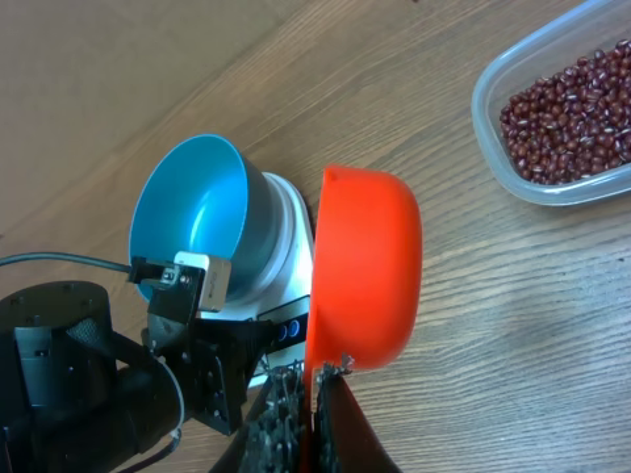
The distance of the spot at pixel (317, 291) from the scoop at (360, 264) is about 1.3 cm.
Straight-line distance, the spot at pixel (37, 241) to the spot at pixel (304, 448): 90.9 cm.
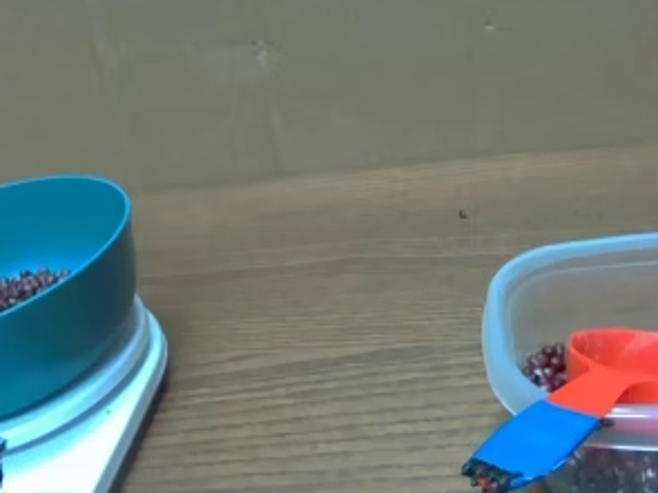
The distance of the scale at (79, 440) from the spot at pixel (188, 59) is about 36.3 cm.
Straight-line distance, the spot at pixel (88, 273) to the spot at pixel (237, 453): 11.4 cm.
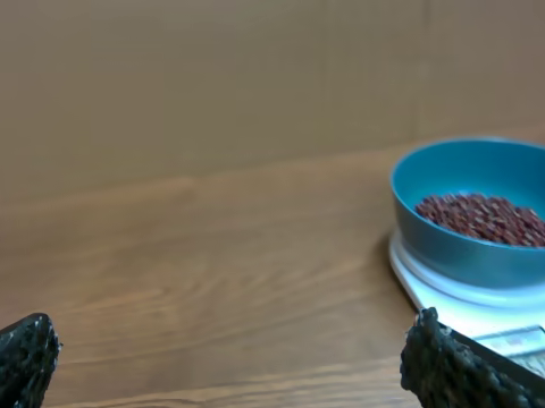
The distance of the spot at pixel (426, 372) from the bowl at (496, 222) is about 30.5 cm.
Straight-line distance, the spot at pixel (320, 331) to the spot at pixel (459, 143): 23.5 cm.
